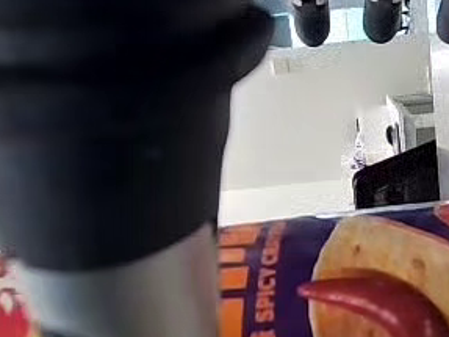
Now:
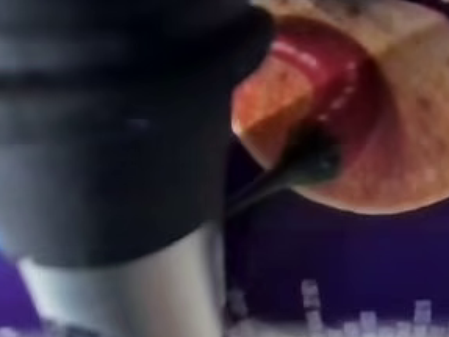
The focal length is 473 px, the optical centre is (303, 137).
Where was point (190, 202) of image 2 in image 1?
on the gripper
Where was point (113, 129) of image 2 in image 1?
on the gripper
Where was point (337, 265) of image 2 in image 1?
out of view
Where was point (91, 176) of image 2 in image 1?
on the gripper
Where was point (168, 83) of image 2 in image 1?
on the gripper
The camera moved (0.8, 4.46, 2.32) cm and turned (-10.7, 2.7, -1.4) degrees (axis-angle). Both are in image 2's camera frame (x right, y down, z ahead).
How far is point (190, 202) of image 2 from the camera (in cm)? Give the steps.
In image 1: it moves with the camera, so can't triangulate
Depth by eye: about 6.2 cm
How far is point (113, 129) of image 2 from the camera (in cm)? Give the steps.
In image 1: it moves with the camera, so can't triangulate
Depth by eye: about 5.2 cm
